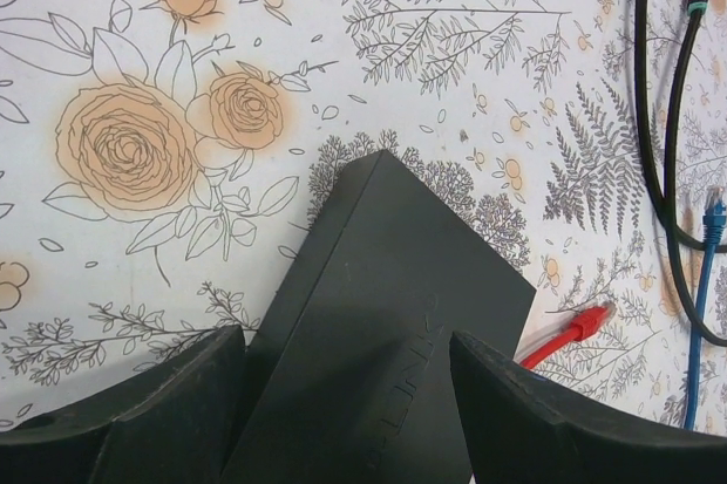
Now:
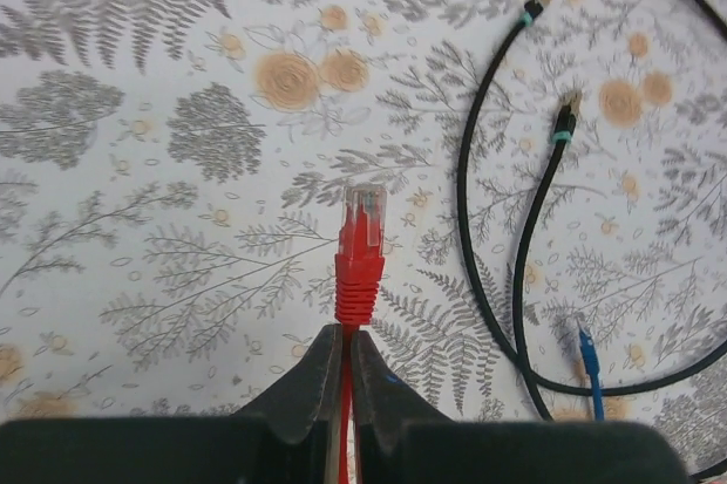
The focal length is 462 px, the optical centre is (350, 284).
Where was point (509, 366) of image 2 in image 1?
[649, 203]
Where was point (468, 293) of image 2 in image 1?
[630, 119]
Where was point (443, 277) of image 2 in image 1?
[616, 95]
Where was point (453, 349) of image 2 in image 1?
[618, 171]
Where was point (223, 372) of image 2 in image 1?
[452, 120]
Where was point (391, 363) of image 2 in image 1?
[579, 168]
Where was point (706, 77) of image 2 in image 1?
out of view
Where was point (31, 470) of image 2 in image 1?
on the gripper
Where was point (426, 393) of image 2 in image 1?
[600, 209]
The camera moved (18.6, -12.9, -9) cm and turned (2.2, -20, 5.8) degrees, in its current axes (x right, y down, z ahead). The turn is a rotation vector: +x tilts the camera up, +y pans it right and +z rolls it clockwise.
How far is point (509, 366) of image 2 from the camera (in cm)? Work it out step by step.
Match in image 1: (649, 203)
Lens distortion: small
With the camera's turn undone = (649, 203) rotated by (-2.2, 20, -5.8) degrees = (941, 143)
Disparity in x = 941 - 509 = 432 px
Pixels from centre = 941 - 350 = 591 px
Depth = (focal length · move right - pixels from centre · move ahead) / disparity = (462 · 18.6 - 591 · (-9)) / 432 = (8593.2 - (-5319)) / 432 = 13912.2 / 432 = 32.2 cm
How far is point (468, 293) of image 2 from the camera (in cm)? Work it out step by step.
Match in image 1: (630, 119)
Lens distortion: small
With the camera's turn undone = (630, 119) rotated by (-2.2, 20, -5.8) degrees = (888, 39)
Disparity in x = 888 - 468 = 420 px
Pixels from centre = 888 - 350 = 538 px
Depth = (focal length · move right - pixels from centre · move ahead) / disparity = (462 · 18.6 - 538 · (-9)) / 420 = (8593.2 - (-4842)) / 420 = 13435.2 / 420 = 32.0 cm
